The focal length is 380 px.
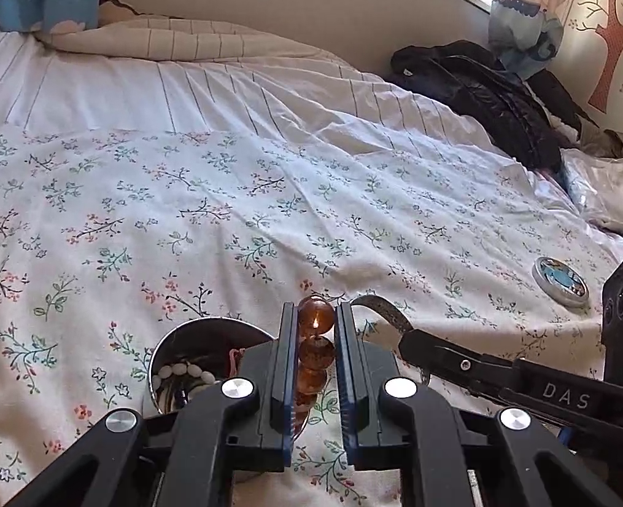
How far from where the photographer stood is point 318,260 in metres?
0.347

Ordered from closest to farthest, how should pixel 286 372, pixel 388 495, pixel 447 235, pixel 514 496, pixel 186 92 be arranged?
pixel 514 496, pixel 286 372, pixel 388 495, pixel 447 235, pixel 186 92

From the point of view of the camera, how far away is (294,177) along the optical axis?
0.467 m

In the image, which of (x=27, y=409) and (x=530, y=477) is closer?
(x=530, y=477)

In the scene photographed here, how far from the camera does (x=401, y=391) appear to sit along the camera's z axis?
0.078 meters

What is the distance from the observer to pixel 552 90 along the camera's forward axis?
1.165m

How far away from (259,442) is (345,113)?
0.708 m

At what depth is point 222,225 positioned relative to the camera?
0.354 metres

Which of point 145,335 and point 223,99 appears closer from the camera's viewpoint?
point 145,335

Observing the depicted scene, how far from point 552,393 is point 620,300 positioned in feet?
0.322

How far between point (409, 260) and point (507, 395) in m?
0.278

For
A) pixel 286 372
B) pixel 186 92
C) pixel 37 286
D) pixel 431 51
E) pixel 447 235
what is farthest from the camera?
pixel 431 51

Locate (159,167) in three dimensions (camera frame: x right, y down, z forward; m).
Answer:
(-0.185, -0.102, 0.428)

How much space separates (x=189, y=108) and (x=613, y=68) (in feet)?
5.366

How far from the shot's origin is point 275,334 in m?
0.302

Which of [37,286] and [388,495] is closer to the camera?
[388,495]

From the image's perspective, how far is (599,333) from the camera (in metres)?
0.353

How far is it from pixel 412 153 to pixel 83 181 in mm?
568

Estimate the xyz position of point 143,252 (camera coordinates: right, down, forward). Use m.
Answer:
(-0.143, 0.001, 0.301)

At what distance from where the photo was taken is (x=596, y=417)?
10.1cm

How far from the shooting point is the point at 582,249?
1.908 feet

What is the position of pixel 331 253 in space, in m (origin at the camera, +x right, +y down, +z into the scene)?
(0.019, 0.000, 0.365)

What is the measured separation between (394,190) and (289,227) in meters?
0.197
